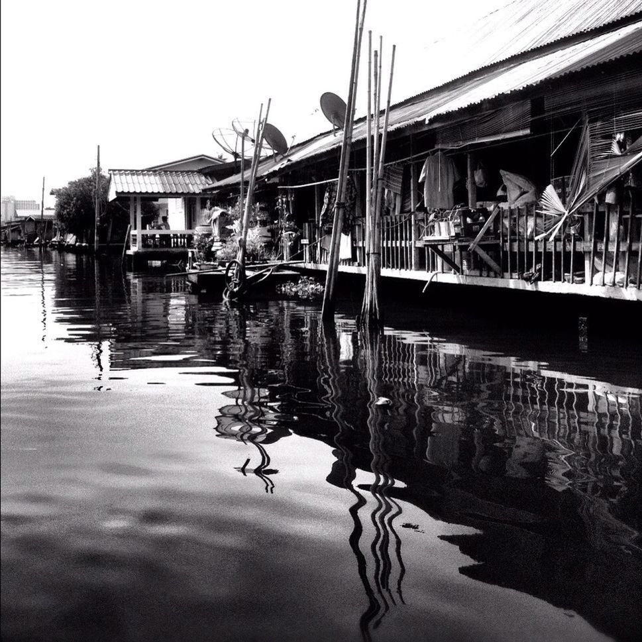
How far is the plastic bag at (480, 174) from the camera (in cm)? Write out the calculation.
Edge pixels: (478, 163), (482, 188)
Real size ≈ 35.4 cm
Apparent size = √((482 - 478)² + (188 - 163)²) = 25 px
Focal length ≈ 850 px
Depth = focal length × real size / apparent size = 850 × 35.4 / 25 = 1203.6 cm
